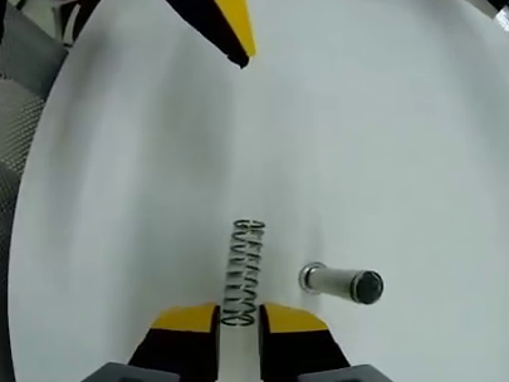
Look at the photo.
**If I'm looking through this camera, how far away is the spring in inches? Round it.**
It's roughly 5 inches from the lens.

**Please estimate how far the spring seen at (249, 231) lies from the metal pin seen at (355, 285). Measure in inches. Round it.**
Around 3 inches.

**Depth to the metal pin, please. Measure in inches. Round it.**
Its depth is about 3 inches.

